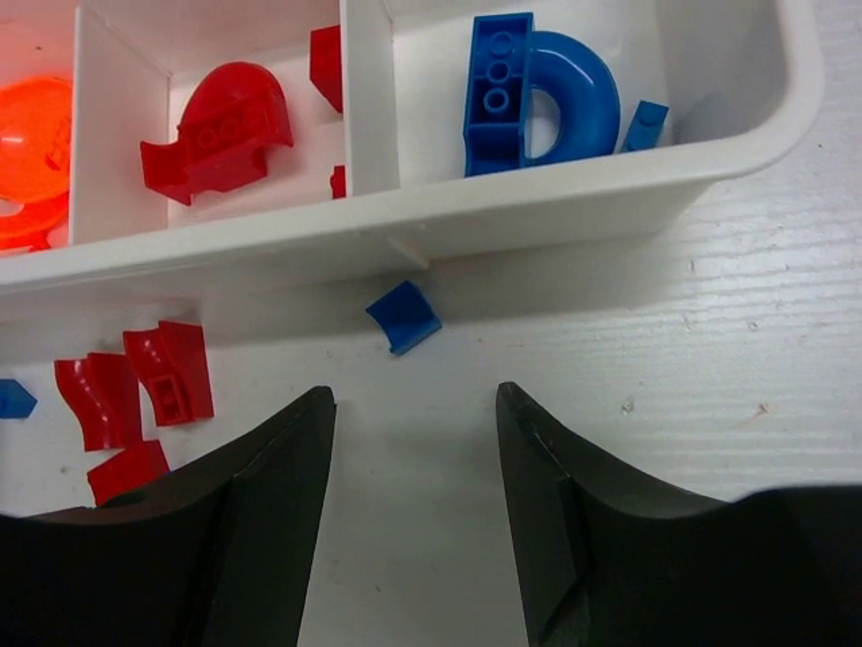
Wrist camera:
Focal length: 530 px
Query: Which way would a fan aimed from the small blue plastic brick at (402,313) at the small blue lego brick at (644,131) push the air, left or right as seen by the camera?
Result: right
Query: Tapping the small blue lego brick at (644,131) on its right side as the camera sees it: will that move the small blue lego brick at (644,131) away from the small red curved plastic brick at (235,115)?
Result: no
Query: Which side should I shove the small red curved plastic brick at (235,115) from, left or right, so it slides out of the frame across the more distant side edge?
Result: left
